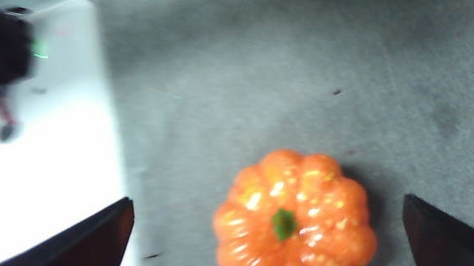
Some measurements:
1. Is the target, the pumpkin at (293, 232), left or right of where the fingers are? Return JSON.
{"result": "right"}
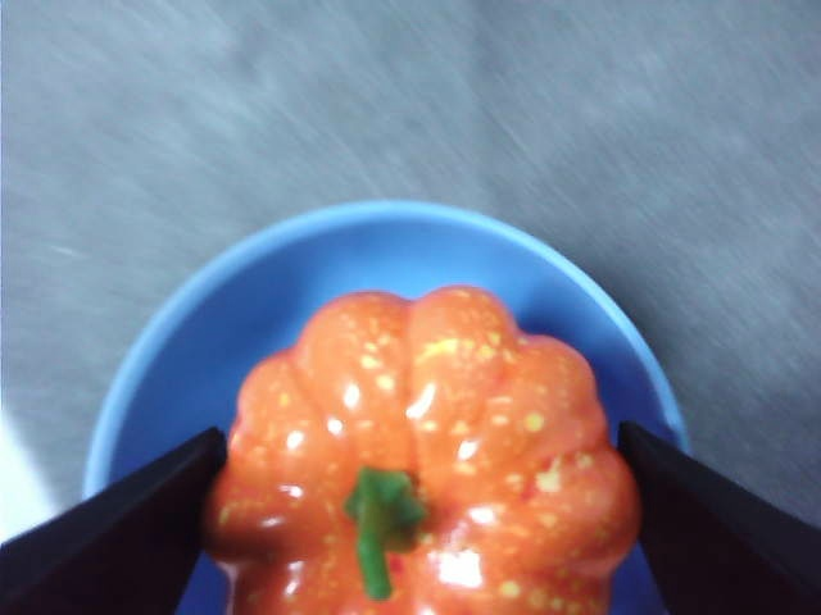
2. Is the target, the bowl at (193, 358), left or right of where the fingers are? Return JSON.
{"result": "left"}
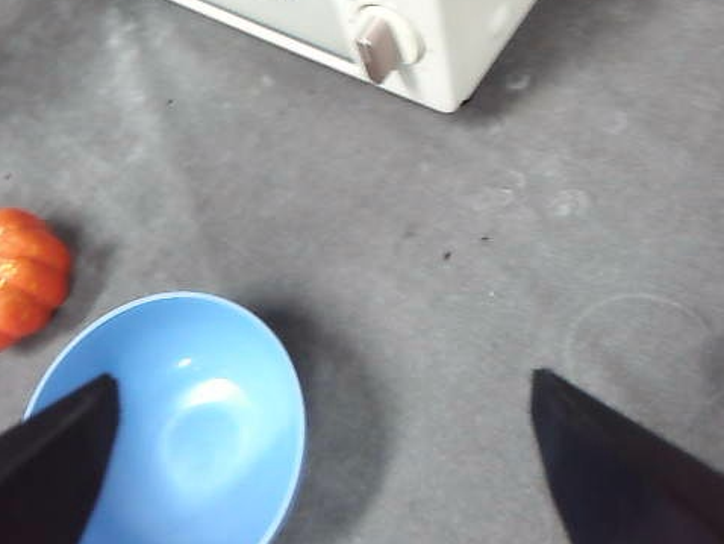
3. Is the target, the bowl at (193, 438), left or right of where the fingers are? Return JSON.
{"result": "left"}
